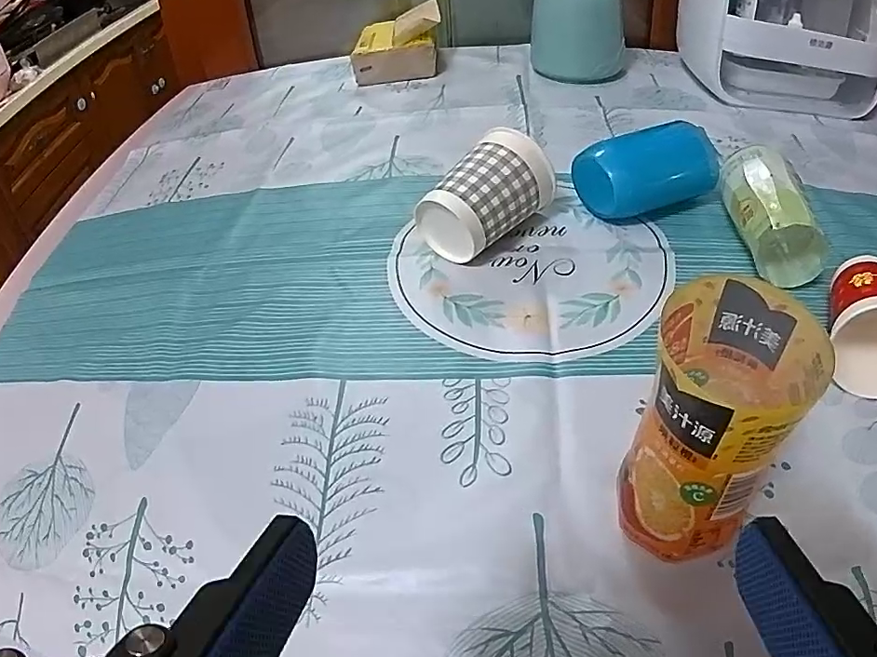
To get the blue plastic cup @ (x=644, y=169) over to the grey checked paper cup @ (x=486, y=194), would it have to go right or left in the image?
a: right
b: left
b
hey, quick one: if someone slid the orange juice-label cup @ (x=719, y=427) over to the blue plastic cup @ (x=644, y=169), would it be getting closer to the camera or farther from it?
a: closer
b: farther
b
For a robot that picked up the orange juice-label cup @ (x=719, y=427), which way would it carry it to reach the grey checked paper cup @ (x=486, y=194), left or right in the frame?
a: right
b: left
b
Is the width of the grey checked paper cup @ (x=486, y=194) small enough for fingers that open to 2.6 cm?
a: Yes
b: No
b
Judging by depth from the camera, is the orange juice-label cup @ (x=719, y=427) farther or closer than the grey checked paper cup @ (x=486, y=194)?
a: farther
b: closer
b
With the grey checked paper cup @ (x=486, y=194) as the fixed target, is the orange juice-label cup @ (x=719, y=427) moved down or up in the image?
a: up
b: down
a
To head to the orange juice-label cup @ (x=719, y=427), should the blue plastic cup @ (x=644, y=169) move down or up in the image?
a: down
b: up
a
